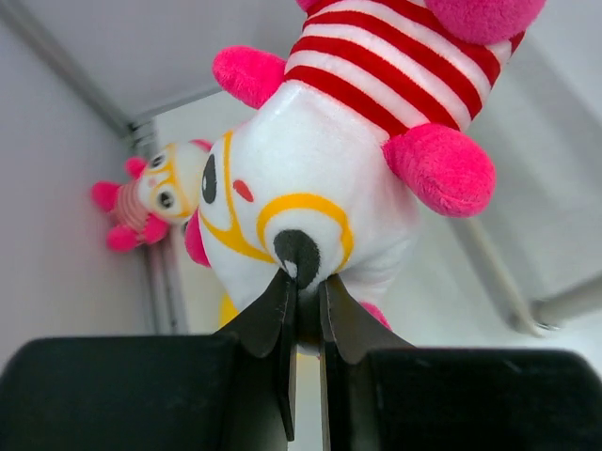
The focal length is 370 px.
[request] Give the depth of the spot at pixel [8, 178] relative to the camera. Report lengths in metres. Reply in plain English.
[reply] From the lens, the spot at pixel [8, 178] is about 0.381 metres away.
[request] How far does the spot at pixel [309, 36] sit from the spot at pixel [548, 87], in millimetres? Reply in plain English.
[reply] In the real scene, the spot at pixel [548, 87] and the spot at pixel [309, 36] are separated by 475 millimetres, point to point.
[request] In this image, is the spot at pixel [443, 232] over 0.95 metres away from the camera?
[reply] nope
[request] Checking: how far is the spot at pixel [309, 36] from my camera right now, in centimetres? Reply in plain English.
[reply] From the lens, the spot at pixel [309, 36] is about 12.7 centimetres away.
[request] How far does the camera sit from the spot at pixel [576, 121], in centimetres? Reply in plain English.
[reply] In camera coordinates, the spot at pixel [576, 121] has a depth of 44.3 centimetres.
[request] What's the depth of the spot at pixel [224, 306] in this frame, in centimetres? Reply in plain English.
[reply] In camera coordinates, the spot at pixel [224, 306] has a depth of 41.5 centimetres.
